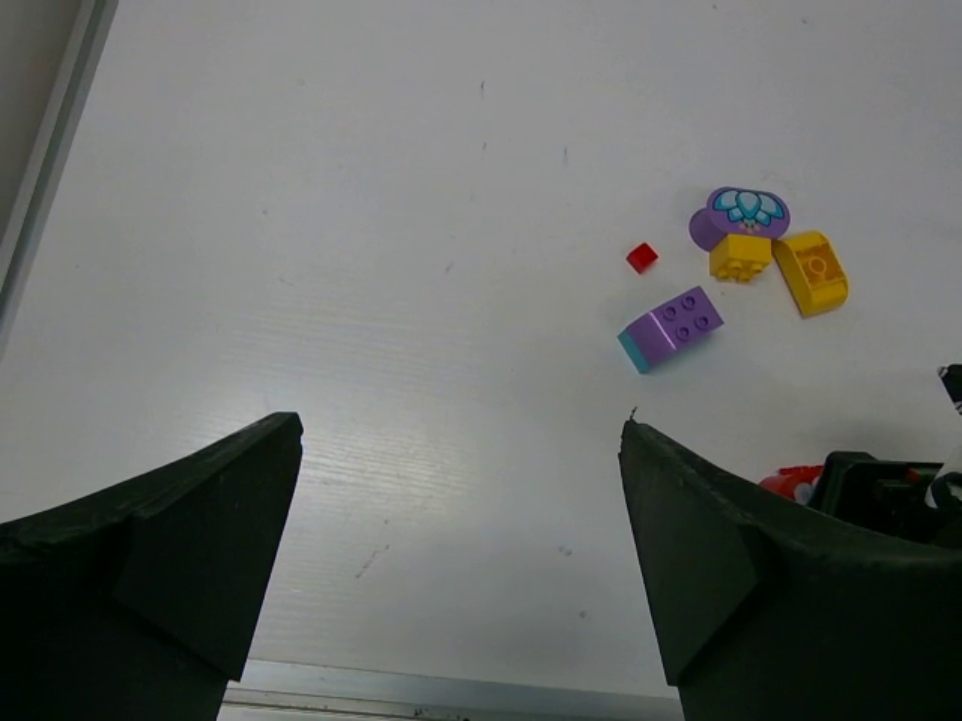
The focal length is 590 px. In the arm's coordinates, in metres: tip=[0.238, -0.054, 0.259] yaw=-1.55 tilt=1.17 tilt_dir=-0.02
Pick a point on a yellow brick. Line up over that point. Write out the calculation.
Yellow brick: pixel (740, 256)
Where the gripper would land: (434, 498)
Error right in the image ≈ 0.209 m
Error up in the image ≈ 0.169 m
Image right, in the arm's axes = (cos(yaw), sin(yaw)) = (cos(-1.55), sin(-1.55)) = (0.021, -1.000)
Image up, in the arm's axes = (-sin(yaw), cos(yaw)) = (1.000, 0.021)
Move = error right * image right + error up * image up = 0.209 * (0.021, -1.000) + 0.169 * (1.000, 0.021) = (0.173, -0.205) m
Goal = tip + move = (0.238, -0.054) + (0.173, -0.205) = (0.411, -0.259) m
Length of the move = sqrt(0.173^2 + (-0.205)^2) = 0.268 m
Lined up before moving (within 0.02 m)? 0.268 >= 0.02, so no
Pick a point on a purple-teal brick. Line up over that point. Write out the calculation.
Purple-teal brick: pixel (683, 322)
Where the gripper would land: (434, 498)
Error right in the image ≈ 0.159 m
Error up in the image ≈ 0.115 m
Image right, in the arm's axes = (cos(yaw), sin(yaw)) = (cos(-1.55), sin(-1.55)) = (0.021, -1.000)
Image up, in the arm's axes = (-sin(yaw), cos(yaw)) = (1.000, 0.021)
Move = error right * image right + error up * image up = 0.159 * (0.021, -1.000) + 0.115 * (1.000, 0.021) = (0.118, -0.157) m
Goal = tip + move = (0.238, -0.054) + (0.118, -0.157) = (0.356, -0.211) m
Length of the move = sqrt(0.118^2 + (-0.157)^2) = 0.196 m
Lined up before moving (within 0.02 m)? 0.196 >= 0.02, so no
